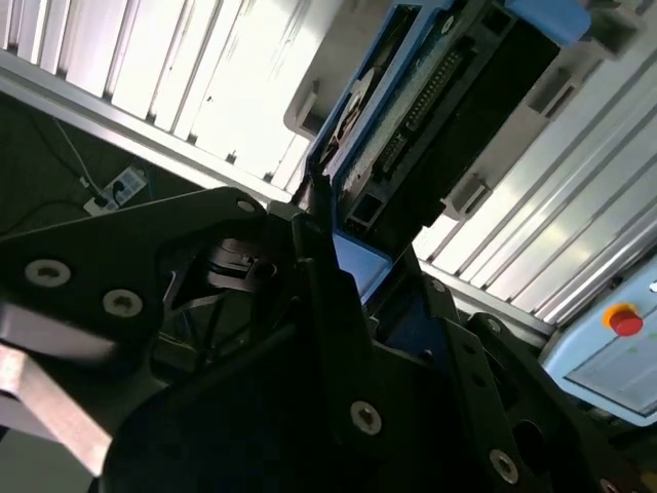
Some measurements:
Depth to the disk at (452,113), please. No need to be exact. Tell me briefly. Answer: Estimated at 10 centimeters.
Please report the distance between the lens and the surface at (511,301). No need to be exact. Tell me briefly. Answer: Roughly 49 centimeters from the viewpoint.
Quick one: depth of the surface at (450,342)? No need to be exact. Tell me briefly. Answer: Close to 9 centimeters.
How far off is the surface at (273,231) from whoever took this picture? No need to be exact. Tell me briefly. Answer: About 11 centimeters.
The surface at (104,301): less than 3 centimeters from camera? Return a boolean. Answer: false
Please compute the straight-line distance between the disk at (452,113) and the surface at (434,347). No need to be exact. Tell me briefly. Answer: About 6 centimeters apart.
